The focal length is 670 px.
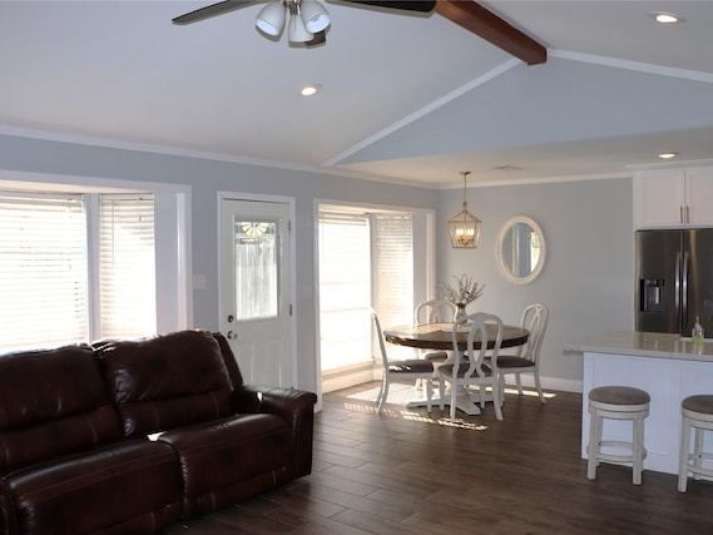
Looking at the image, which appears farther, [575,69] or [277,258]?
[277,258]

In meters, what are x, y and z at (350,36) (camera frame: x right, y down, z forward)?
(-0.04, -1.43, 4.13)

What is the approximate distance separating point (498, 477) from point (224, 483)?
5.90 feet

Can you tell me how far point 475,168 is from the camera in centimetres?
643

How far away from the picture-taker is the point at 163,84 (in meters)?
4.15

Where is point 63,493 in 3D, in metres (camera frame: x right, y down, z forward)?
(-1.37, 1.05, 3.13)

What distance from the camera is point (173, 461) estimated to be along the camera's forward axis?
3.61 meters

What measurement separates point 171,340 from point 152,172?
1.37 meters

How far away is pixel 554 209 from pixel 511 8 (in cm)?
366

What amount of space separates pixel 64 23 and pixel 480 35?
239cm

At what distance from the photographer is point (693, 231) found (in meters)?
6.03

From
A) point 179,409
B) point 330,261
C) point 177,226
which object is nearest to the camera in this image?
point 179,409

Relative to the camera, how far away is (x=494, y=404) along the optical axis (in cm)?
607

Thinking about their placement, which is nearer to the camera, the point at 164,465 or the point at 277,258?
the point at 164,465

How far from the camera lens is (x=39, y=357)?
12.2 feet

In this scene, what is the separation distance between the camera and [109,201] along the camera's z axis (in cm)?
526

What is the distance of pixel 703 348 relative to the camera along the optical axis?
429cm

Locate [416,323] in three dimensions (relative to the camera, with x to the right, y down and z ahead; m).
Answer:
(0.64, 0.60, 7.08)

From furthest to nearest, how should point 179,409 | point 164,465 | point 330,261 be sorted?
point 330,261
point 179,409
point 164,465

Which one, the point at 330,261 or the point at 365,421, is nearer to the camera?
the point at 365,421

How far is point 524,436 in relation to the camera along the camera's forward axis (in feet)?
17.6

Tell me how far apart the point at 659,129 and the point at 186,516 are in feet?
12.7

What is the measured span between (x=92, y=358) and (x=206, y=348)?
2.56 feet
